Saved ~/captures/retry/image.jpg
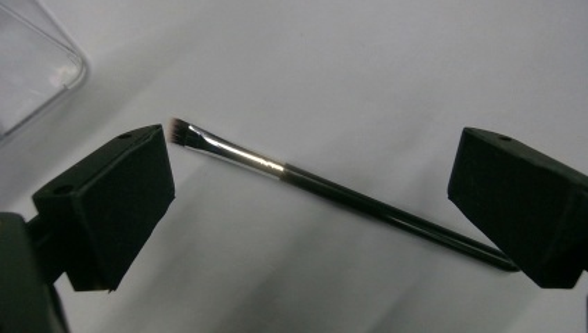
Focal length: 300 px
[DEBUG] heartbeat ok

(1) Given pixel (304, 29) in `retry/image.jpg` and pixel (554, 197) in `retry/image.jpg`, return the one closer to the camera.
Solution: pixel (554, 197) in `retry/image.jpg`
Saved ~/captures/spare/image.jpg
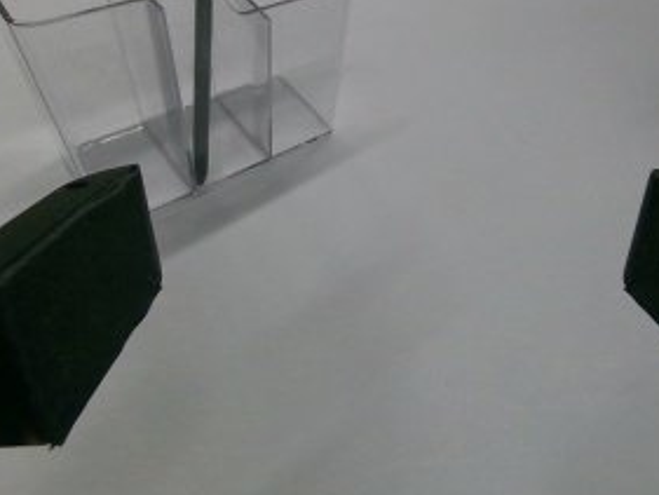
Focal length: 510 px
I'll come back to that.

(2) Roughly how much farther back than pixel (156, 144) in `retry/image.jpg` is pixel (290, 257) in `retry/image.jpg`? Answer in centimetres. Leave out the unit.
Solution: 3.8
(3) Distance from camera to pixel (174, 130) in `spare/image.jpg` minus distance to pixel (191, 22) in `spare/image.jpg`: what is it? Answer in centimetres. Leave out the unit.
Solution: 3.3
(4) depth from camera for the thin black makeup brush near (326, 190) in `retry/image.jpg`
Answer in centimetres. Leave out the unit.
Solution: 12.1
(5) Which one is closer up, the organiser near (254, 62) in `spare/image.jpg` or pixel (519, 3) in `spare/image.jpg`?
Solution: organiser near (254, 62) in `spare/image.jpg`
